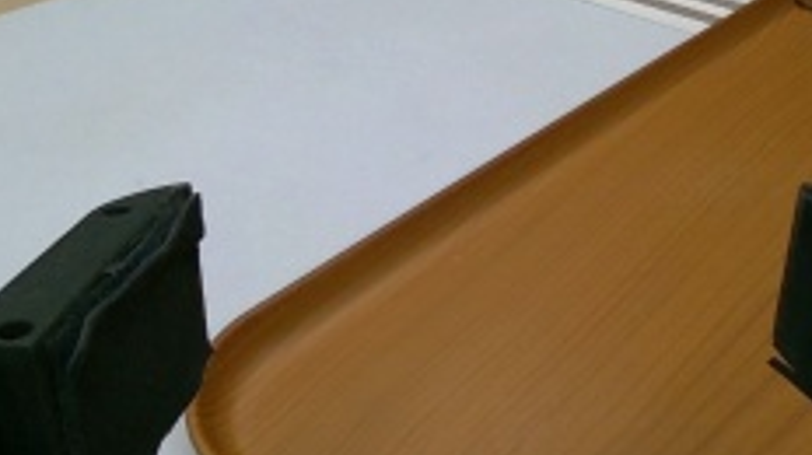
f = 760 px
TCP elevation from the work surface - 92 mm
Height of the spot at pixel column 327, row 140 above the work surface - 0 mm
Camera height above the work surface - 164 mm
